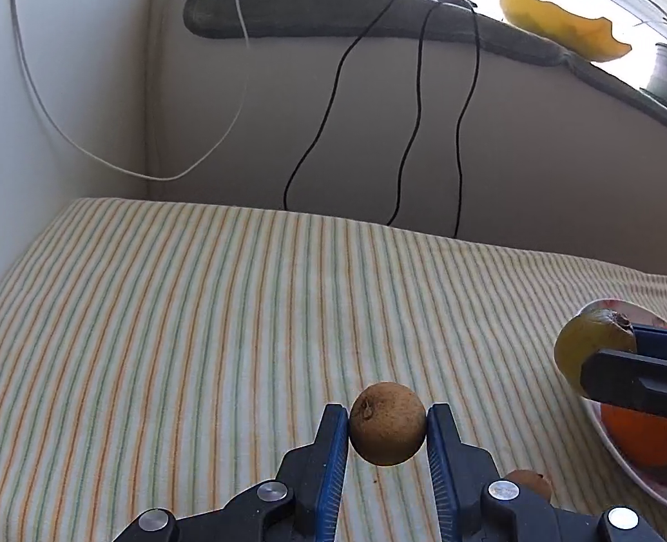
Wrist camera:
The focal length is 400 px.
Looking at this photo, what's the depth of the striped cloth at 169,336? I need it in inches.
8 inches
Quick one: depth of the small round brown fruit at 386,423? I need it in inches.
4 inches
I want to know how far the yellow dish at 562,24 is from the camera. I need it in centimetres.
36 centimetres
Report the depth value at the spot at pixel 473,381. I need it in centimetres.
21 centimetres
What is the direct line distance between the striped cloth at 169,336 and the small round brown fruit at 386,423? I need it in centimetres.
14 centimetres
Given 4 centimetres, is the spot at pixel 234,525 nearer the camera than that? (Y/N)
N
